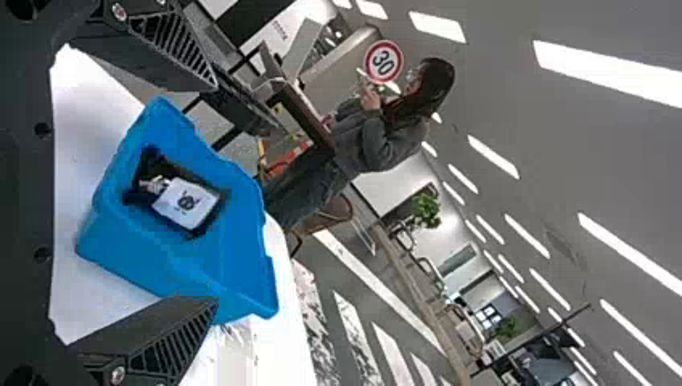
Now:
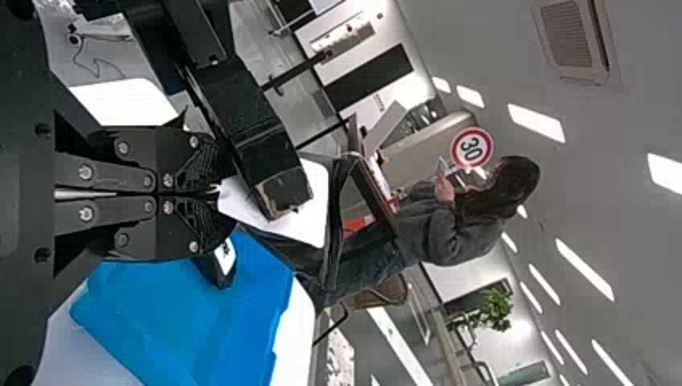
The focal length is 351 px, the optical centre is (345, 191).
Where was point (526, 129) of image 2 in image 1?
[429, 35]
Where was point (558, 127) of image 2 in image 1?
[458, 28]
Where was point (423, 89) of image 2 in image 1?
[323, 9]
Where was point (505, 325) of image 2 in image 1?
[437, 222]
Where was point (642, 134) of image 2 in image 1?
[527, 23]
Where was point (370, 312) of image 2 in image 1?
[319, 238]
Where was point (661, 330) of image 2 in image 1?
[553, 192]
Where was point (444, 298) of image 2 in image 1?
[381, 213]
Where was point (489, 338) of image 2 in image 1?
[426, 237]
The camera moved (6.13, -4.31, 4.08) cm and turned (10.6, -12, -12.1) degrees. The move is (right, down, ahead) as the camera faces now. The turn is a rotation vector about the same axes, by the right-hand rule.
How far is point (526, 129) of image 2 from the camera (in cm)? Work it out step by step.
In image 1: (429, 35)
Lens distortion: small
Without the rotation = (429, 35) rotated by (-10.6, 12, 12.1) degrees = (530, 127)
Parallax in x = 530 - 526 = 4 px, too small to triangulate
Depth ~ 442.8 cm
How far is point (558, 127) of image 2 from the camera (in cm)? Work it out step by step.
In image 1: (458, 28)
Lens distortion: small
Without the rotation = (458, 28) rotated by (-10.6, 12, 12.1) degrees = (563, 124)
Parallax in x = 563 - 558 = 5 px, too small to triangulate
Depth ~ 366.1 cm
